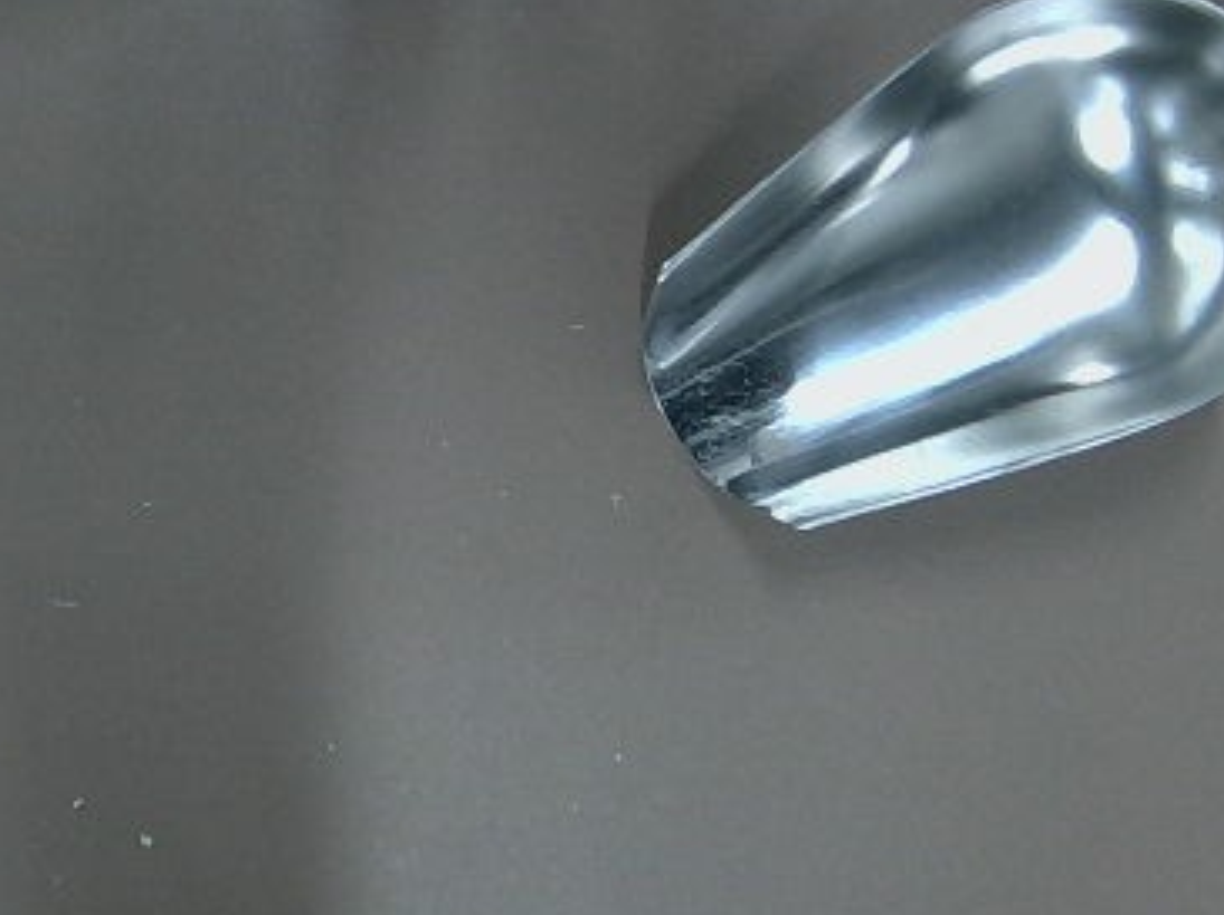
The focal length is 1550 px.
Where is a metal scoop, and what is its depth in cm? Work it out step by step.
Pixel: (1054, 236)
Edge pixels: (1005, 4), (1139, 426)
Apparent span = √((1139 - 1005)² + (426 - 4)²) = 443 px
True span ≈ 9.8 cm
Distance = focal length · true span / apparent span = 1550 · 9.8 / 443 = 34.3 cm
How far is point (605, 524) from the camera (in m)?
0.376
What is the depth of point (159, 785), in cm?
38.2
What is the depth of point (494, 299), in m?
0.377
